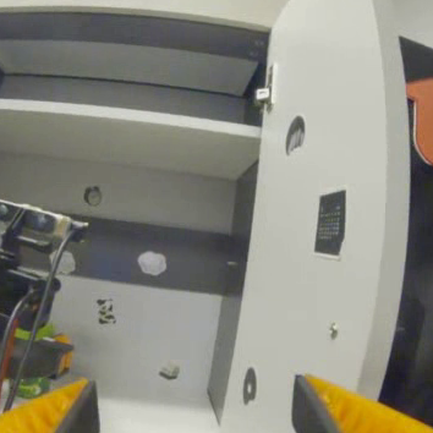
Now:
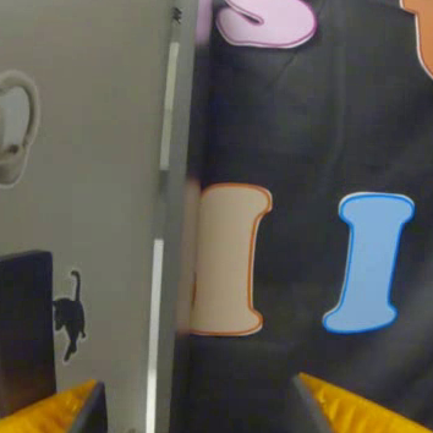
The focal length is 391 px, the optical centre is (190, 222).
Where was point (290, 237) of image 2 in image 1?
hidden
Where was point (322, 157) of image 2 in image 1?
hidden
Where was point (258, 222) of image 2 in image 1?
hidden
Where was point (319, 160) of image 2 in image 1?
hidden
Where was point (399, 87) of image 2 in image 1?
hidden
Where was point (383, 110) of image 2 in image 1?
hidden
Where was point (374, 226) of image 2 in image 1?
hidden
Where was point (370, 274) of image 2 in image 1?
hidden
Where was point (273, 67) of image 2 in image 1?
hidden
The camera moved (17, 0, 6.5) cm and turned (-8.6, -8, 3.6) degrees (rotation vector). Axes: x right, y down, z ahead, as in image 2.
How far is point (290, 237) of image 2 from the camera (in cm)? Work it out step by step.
In image 1: hidden, so can't triangulate
Depth by eye ~ 70.1 cm
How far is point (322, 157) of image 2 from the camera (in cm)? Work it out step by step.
In image 1: hidden, so can't triangulate
Depth by eye ~ 68.0 cm
